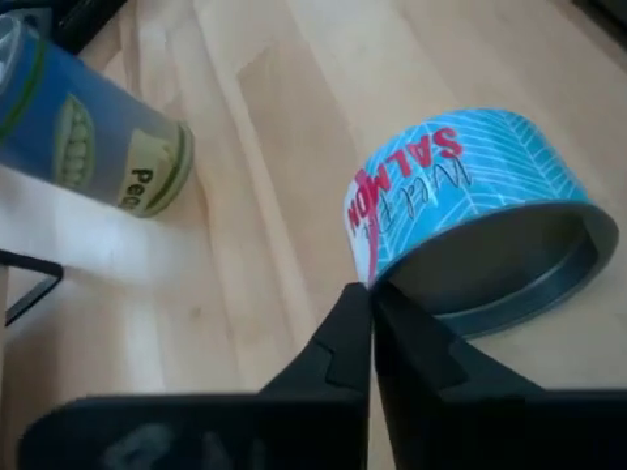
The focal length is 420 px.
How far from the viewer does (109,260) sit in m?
0.284

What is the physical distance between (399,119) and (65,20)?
1.238ft

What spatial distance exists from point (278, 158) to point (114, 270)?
137mm

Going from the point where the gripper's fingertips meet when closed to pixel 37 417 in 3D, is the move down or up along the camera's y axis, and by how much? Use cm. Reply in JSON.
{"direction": "down", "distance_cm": 9.6}

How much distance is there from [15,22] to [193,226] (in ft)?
0.408

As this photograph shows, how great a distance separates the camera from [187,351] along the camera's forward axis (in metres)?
0.218

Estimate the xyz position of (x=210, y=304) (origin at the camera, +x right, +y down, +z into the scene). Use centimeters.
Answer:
(-5.2, 3.6, 21.9)

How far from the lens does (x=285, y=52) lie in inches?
9.76

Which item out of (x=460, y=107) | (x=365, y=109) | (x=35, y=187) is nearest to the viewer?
(x=460, y=107)

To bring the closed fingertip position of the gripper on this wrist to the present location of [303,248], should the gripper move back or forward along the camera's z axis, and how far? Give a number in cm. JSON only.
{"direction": "forward", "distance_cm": 8.7}

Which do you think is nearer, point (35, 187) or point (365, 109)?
point (365, 109)

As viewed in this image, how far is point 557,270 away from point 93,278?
0.274 meters

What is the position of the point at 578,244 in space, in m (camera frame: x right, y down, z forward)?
(0.076, 0.003, 0.117)

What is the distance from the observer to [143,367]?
0.763ft

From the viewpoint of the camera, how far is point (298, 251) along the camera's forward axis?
7.77 inches

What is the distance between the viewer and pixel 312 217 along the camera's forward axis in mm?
198

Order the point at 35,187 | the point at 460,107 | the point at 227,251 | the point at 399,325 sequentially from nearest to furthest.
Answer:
the point at 399,325
the point at 460,107
the point at 227,251
the point at 35,187

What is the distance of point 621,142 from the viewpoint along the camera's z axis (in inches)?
5.27

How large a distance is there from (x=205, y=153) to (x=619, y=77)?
0.209 meters

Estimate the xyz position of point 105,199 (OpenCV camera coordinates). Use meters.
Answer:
(-0.119, -0.021, 0.249)

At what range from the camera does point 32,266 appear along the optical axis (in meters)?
0.292

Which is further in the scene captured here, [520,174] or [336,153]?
[336,153]

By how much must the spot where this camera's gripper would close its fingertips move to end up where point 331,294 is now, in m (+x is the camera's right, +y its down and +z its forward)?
(-0.009, 0.007, 0.071)

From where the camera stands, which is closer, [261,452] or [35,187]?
[261,452]

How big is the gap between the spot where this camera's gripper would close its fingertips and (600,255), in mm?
62

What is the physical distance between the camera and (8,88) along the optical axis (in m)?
0.188
